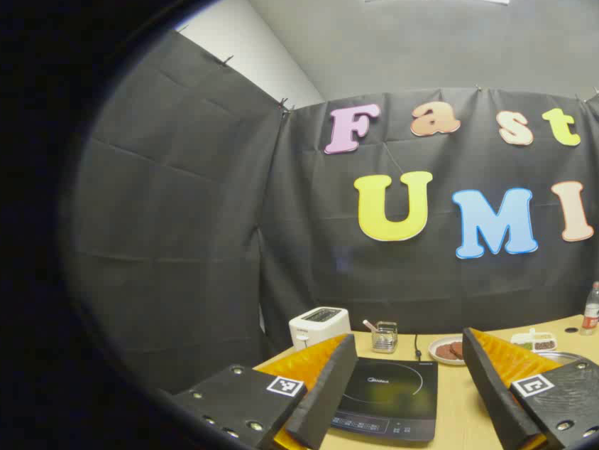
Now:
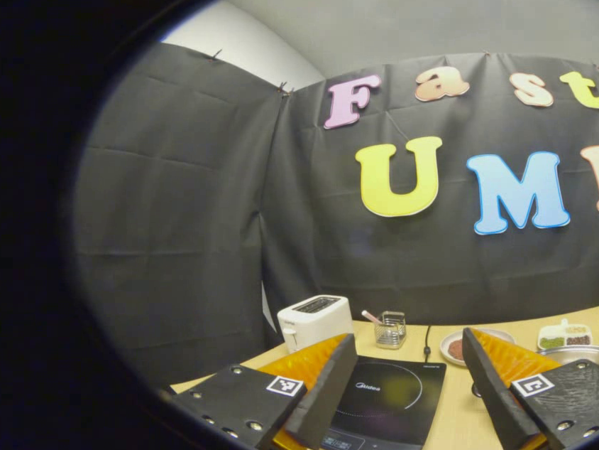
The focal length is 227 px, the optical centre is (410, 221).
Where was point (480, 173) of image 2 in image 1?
[463, 206]
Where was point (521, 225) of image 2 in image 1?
[495, 251]
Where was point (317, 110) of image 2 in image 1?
[318, 133]
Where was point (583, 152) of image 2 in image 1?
[554, 187]
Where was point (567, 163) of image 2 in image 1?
[539, 197]
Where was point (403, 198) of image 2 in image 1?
[396, 225]
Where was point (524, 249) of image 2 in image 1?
[497, 271]
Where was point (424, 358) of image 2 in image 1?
[417, 359]
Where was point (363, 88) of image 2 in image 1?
[363, 116]
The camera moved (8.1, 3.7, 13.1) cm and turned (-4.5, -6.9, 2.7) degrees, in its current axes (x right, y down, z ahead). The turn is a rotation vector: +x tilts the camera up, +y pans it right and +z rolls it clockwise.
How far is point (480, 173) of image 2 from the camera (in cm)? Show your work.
Match in image 1: (463, 206)
Lens distortion: too large to triangulate
Depth ≈ 80.0 cm
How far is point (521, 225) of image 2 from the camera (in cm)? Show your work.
Match in image 1: (495, 251)
Lens distortion: too large to triangulate
Depth ≈ 76.2 cm
